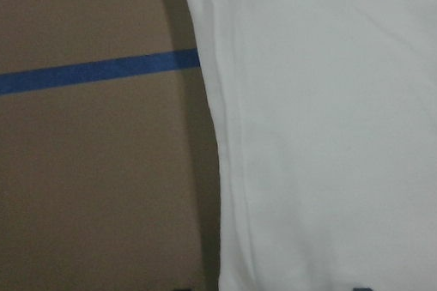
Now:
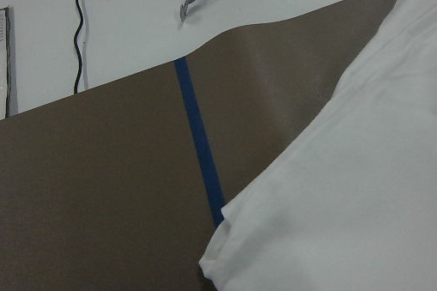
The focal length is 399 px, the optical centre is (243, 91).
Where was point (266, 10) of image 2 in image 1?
out of view
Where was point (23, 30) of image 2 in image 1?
out of view
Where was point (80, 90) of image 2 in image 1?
out of view
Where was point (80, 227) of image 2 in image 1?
out of view
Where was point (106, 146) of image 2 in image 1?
out of view
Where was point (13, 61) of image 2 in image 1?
out of view
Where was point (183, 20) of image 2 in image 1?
out of view
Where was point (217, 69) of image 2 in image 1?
out of view
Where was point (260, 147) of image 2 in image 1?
out of view
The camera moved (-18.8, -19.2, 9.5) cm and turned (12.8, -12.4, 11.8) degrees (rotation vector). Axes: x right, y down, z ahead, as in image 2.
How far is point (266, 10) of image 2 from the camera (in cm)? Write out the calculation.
In image 1: out of view, so can't triangulate
Estimated depth ≈ 49.2 cm
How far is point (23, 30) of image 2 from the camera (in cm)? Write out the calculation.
In image 1: out of view, so can't triangulate
Estimated depth ≈ 55.6 cm
